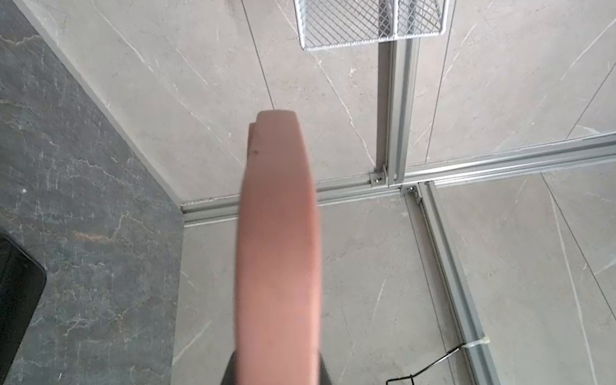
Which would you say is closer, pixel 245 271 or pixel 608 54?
pixel 245 271

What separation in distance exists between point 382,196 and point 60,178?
1.834 ft

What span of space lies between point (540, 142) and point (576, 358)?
1.102 ft

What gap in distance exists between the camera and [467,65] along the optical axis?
0.564 metres

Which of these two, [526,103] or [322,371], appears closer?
[322,371]

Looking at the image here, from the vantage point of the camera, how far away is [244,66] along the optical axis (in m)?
0.518

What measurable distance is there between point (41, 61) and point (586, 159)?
0.881 metres

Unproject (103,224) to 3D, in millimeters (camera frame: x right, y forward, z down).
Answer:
(-263, 484, 37)

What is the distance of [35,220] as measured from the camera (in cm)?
37.1

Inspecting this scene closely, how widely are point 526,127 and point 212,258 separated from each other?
0.615 metres

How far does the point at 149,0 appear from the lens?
1.377 feet

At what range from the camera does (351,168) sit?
2.486 ft

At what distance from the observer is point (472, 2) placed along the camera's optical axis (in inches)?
18.71

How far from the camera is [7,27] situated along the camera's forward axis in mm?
352

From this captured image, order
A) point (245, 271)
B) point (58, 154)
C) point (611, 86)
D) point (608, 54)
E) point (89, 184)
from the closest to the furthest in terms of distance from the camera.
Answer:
1. point (245, 271)
2. point (58, 154)
3. point (89, 184)
4. point (608, 54)
5. point (611, 86)

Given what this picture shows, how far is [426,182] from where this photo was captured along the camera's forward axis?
76.5 centimetres

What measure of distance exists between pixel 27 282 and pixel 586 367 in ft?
2.382

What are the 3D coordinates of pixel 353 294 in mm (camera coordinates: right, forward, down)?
(76, 711, 163)

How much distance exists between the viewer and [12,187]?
1.131 ft

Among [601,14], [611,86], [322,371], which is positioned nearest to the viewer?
[322,371]

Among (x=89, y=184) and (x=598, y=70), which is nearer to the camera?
(x=89, y=184)

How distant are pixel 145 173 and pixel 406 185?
18.79 inches

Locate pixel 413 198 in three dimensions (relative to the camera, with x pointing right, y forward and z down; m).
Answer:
(0.199, 0.779, 0.006)
